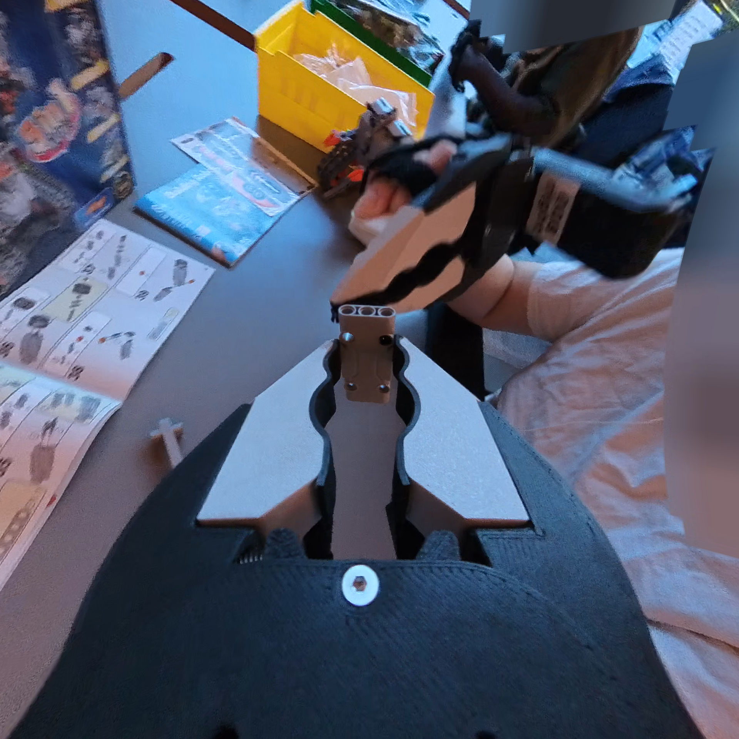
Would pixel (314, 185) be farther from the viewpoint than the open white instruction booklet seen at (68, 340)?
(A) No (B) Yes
B

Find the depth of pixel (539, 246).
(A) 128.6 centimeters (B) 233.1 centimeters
A

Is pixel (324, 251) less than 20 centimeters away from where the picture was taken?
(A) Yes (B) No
B

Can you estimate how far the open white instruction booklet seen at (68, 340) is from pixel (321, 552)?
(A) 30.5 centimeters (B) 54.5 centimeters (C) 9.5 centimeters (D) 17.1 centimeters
A

